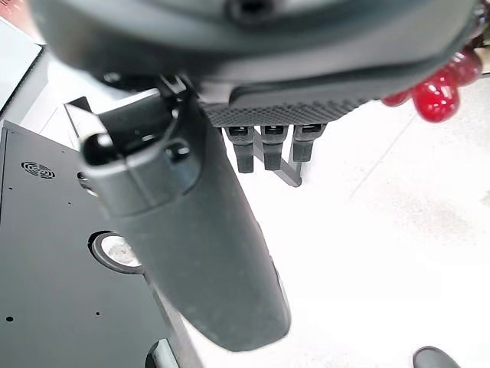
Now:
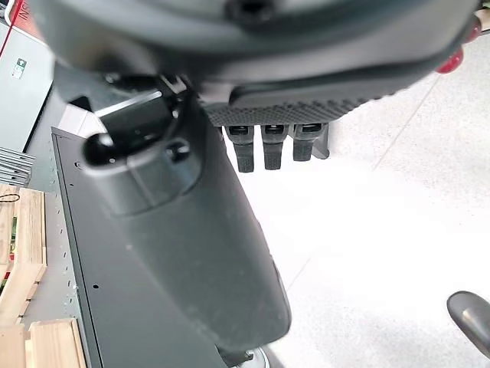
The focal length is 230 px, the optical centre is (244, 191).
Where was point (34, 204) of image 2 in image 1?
out of view
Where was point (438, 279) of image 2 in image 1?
[404, 331]
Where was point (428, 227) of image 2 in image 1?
[396, 272]
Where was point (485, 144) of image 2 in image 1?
[456, 190]
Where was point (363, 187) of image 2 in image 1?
[333, 221]
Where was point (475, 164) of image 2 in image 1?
[446, 210]
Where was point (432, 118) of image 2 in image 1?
[404, 158]
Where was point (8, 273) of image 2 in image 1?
out of view
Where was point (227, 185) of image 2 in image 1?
on the gripper
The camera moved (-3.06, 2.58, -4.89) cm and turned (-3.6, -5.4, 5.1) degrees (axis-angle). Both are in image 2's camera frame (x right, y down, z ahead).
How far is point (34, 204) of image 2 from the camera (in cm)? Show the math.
Same point in image 1: out of view, so can't triangulate
Depth ≈ 80.9 cm
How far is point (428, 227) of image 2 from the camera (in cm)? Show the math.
Same point in image 1: (396, 272)
Lens distortion: small
Corrected for the turn = (396, 272) rotated by (3.6, 5.4, -5.1) degrees = (432, 246)
Parallax in y = 246 - 227 = 19 px
Pixels from centre = 246 - 191 = 55 px
Depth = (focal length × move down - pixels from centre × move ahead) / parallax = (230 × 2.58 - 55 × (-4.89)) / 19 = (593.4 - (-268.95)) / 19 = 862.35 / 19 = 45.4 cm
